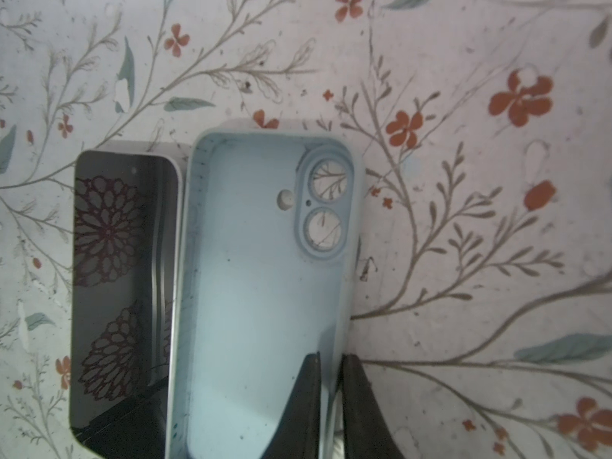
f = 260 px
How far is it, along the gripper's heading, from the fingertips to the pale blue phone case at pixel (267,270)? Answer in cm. Approx. 2.6 cm.
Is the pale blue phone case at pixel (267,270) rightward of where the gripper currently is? Nope.
